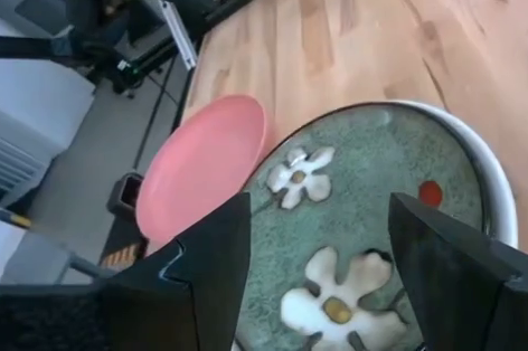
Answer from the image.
<question>What is the remaining forward travel for the fingers to reach the pink plate at 213,151? Give it in mm.</question>
<answer>about 329 mm</answer>
<question>how much do we shift the wrist sideways to center the fingers on the flowered plate at 374,150
Give it in mm.</question>
<answer>right by 48 mm</answer>
<question>teleop check: sideways distance from claw to the pink plate at 213,151? Give it in mm.</question>
<answer>left by 119 mm</answer>
